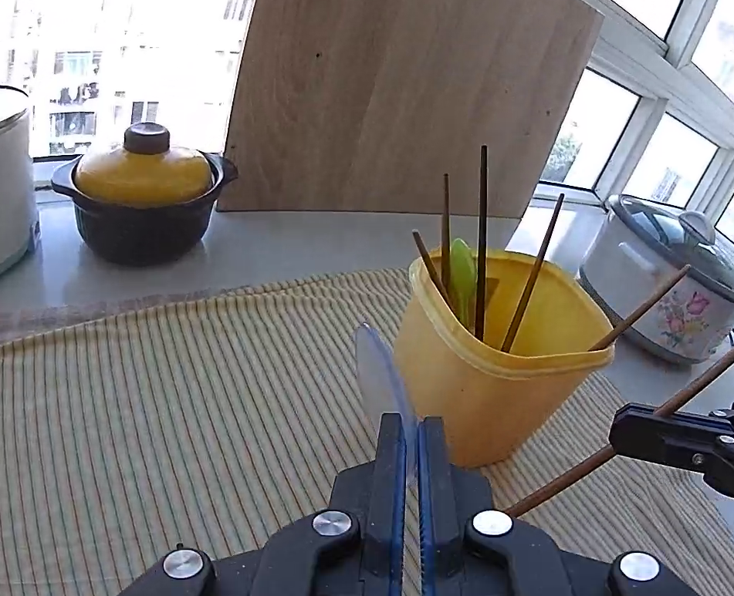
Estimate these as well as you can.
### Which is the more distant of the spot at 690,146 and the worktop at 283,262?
The spot at 690,146.

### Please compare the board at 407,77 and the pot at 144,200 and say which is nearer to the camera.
The pot.

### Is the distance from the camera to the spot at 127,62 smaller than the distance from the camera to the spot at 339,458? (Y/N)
N.

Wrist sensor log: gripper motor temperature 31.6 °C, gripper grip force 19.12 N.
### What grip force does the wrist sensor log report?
19.12 N

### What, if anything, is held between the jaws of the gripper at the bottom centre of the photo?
A translucent, rounded, blade-like object

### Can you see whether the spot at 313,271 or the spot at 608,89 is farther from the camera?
The spot at 608,89.

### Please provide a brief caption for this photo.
Robot gripper working at a bright kitchen counter

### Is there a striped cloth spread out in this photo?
Yes, a striped cloth is spread across the counter.

